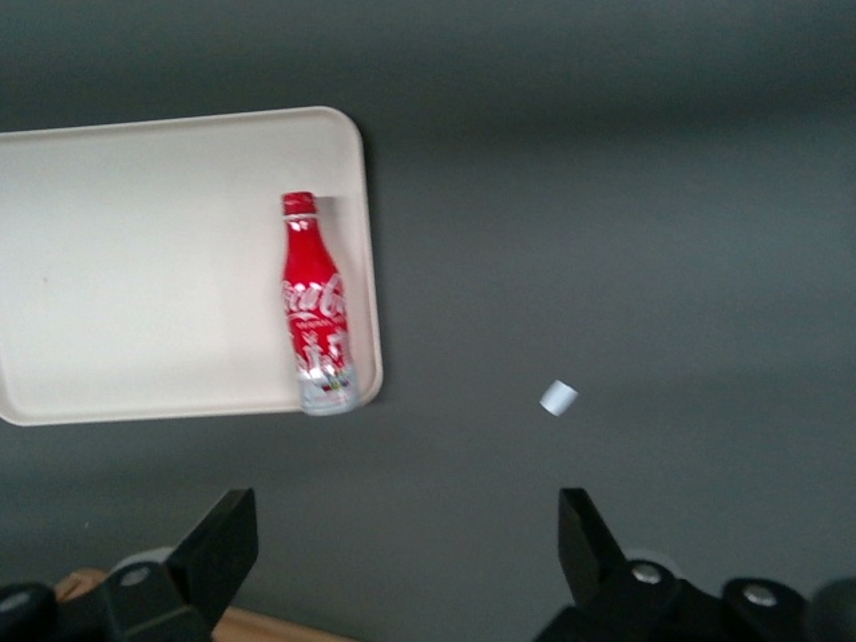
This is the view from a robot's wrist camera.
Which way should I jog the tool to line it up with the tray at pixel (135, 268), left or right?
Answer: left
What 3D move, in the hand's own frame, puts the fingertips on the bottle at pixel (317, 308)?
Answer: 8.9 cm left, 2.9 cm up, 28.2 cm forward
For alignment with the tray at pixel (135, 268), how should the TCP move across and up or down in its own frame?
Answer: 26.6 cm left, 6.1 cm up
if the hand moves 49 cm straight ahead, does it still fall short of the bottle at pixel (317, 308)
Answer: no
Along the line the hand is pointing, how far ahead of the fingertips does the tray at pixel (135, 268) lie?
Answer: 32.4 cm
